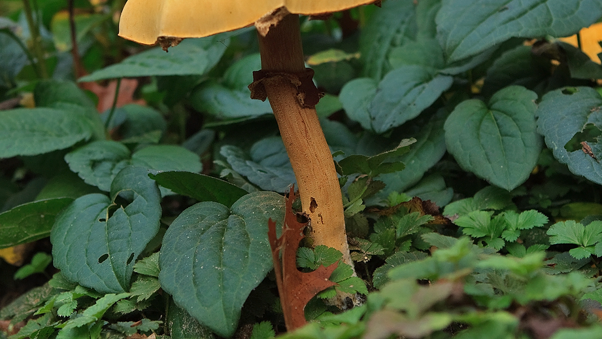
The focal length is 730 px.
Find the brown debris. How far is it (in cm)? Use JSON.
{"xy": [288, 269], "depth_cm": 32.3}
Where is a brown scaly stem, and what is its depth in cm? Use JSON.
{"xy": [304, 136], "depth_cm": 33.6}
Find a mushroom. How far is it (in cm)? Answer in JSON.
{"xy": [274, 9], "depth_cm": 27.7}
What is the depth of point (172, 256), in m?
0.330
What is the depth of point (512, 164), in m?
0.366
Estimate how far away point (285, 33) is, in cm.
32.9
